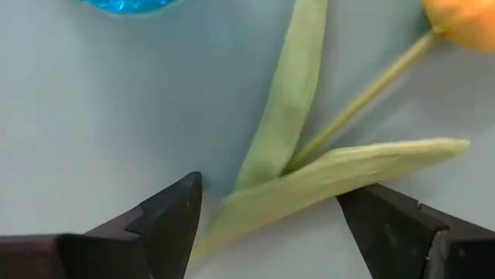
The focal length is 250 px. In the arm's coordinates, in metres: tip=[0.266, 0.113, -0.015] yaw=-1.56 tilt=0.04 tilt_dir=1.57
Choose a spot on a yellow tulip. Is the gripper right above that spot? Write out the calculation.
Yellow tulip: at (325, 167)
Going straight down, the gripper lands at: (277, 182)
Error right in the picture ≈ 0.016 m
Error up in the picture ≈ 0.015 m
Picture right, in the arm's axes = (cos(yaw), sin(yaw)) = (cos(-1.56), sin(-1.56)) = (0.011, -1.000)
Picture up, in the arm's axes = (-sin(yaw), cos(yaw)) = (1.000, 0.011)
Move = error right * picture right + error up * picture up = 0.016 * (0.011, -1.000) + 0.015 * (1.000, 0.011) = (0.015, -0.016) m
Target = tip + move = (0.266, 0.113) + (0.015, -0.016) = (0.281, 0.097) m
Length of the move = sqrt(0.015^2 + (-0.016)^2) = 0.022 m
Lined up (within 0.02 m)? 0.022 >= 0.02, so no
